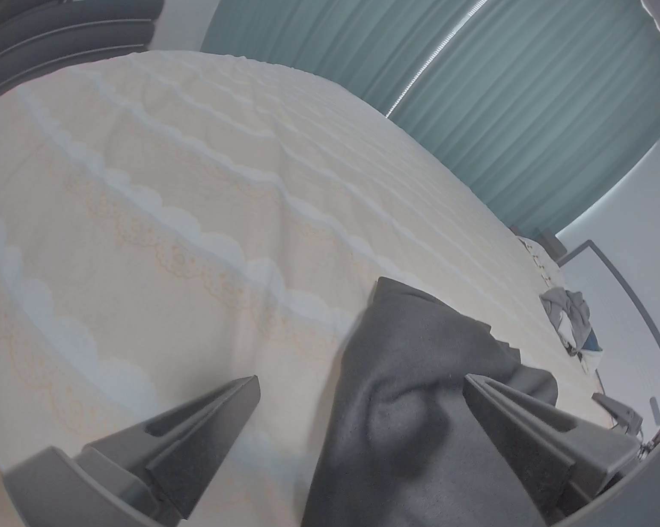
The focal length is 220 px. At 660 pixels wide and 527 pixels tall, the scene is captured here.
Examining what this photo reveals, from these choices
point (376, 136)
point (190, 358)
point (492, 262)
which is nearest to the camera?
point (190, 358)

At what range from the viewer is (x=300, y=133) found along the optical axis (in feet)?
0.879

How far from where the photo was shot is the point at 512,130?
106.0 cm

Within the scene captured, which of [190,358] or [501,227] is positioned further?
[501,227]

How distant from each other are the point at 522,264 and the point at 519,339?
2.072 feet

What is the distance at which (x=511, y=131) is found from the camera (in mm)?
1066

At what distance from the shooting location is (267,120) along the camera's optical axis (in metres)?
0.241

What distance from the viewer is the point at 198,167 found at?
14.2 cm

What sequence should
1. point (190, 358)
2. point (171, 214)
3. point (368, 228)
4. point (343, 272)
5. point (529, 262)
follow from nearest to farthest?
1. point (190, 358)
2. point (171, 214)
3. point (343, 272)
4. point (368, 228)
5. point (529, 262)

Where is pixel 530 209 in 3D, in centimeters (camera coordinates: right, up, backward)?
(158.7, 46.2, -132.7)

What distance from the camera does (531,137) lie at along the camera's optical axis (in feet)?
3.361

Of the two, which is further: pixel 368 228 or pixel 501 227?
pixel 501 227

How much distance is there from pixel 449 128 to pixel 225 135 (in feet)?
5.206

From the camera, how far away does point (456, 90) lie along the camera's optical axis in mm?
1058

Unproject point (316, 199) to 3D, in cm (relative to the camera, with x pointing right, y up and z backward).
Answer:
(-1.2, 5.5, -18.9)

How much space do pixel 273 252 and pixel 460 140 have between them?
5.485 feet

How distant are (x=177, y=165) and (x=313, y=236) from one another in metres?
0.109

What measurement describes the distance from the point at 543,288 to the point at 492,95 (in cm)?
124.4

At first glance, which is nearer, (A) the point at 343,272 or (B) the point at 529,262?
(A) the point at 343,272

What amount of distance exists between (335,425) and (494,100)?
178.7 cm

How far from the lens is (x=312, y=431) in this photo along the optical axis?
0.079m

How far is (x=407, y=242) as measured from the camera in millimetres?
234

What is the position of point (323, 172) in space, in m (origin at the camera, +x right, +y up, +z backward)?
(-0.008, 0.097, -0.228)
